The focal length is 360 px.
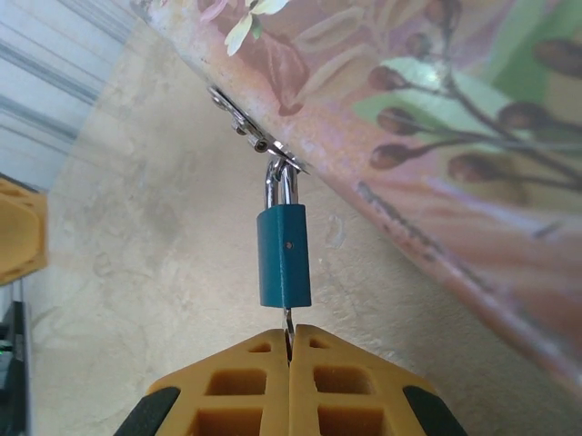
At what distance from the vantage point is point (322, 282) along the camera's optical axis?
141 millimetres

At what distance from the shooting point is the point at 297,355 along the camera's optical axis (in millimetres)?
75

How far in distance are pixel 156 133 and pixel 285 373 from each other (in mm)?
298

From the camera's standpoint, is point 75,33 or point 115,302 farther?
point 75,33

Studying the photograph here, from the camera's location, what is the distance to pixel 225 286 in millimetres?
182

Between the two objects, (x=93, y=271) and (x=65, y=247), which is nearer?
(x=93, y=271)

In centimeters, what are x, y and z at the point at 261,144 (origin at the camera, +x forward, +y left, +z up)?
(9.3, 0.7, 1.8)

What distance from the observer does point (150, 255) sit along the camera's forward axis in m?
0.250

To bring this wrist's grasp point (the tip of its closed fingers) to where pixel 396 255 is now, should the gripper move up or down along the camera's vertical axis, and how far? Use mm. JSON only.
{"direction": "up", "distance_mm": 20}

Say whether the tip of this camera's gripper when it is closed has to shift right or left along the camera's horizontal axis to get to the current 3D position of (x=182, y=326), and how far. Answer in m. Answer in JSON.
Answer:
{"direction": "left", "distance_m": 0.059}

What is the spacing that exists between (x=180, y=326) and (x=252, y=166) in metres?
0.097

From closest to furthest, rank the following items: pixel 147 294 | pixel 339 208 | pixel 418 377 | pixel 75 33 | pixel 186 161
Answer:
pixel 418 377
pixel 339 208
pixel 147 294
pixel 186 161
pixel 75 33

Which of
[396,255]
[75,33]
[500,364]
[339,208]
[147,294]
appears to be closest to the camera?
[500,364]

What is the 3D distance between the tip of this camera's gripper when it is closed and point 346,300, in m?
0.042

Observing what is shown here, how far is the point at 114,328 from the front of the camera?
0.823ft

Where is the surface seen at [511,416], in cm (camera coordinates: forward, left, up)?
(8.8, -5.5, -5.0)

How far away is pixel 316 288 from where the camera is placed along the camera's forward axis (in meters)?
0.142

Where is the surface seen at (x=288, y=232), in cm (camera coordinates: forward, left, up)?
(8.4, 0.0, -0.4)

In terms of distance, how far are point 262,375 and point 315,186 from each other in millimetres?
102

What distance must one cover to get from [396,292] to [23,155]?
67.0cm

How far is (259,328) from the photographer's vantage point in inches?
6.13

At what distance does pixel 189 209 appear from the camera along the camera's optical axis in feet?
0.768

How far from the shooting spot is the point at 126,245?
0.284 metres

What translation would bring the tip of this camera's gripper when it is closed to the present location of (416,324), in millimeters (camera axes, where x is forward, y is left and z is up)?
(17, -39, 0)

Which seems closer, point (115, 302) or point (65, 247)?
point (115, 302)

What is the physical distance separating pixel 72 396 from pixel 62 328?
0.271 ft

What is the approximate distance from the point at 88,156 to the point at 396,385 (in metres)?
0.505
